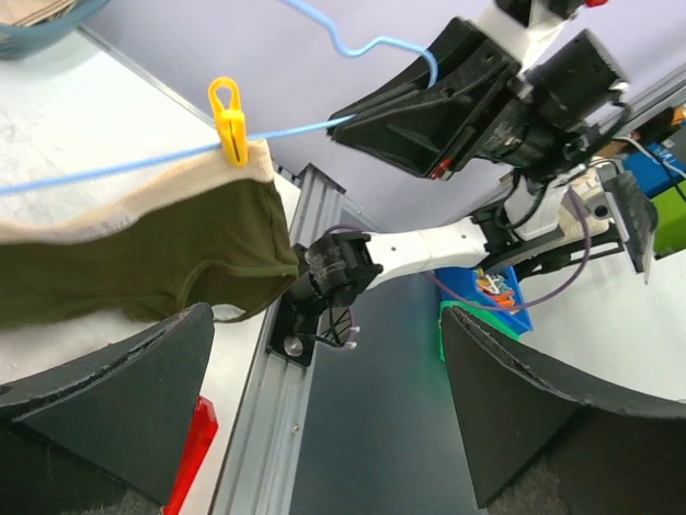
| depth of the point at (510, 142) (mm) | 347 |
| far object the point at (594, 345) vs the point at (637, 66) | point at (594, 345) |
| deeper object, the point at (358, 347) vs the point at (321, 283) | point at (358, 347) |
